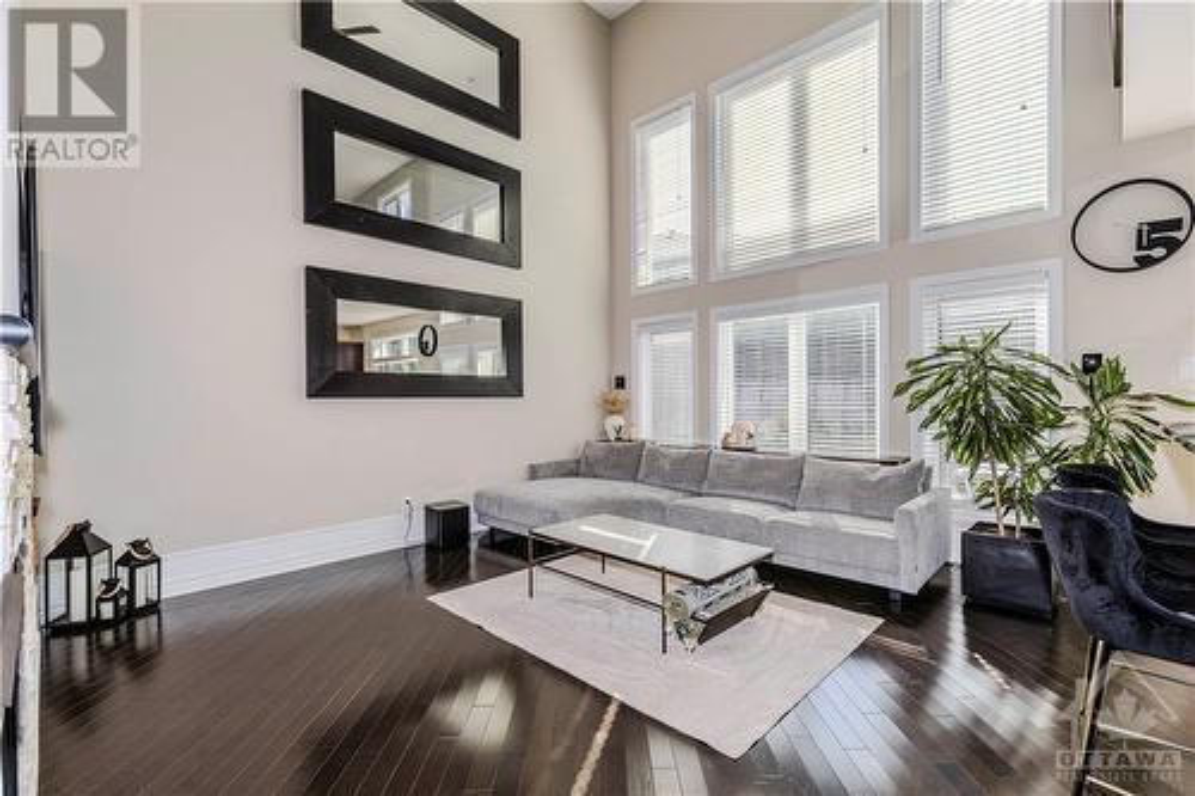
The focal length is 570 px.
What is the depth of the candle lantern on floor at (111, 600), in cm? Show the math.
Opposite edges: (110, 577), (110, 623)
Actual size ≈ 26.6 cm
Size in the image = 623 - 577 = 46 px
Distance from the camera = focal length × actual size / size in the image = 570 × 26.6 / 46 = 329.6 cm
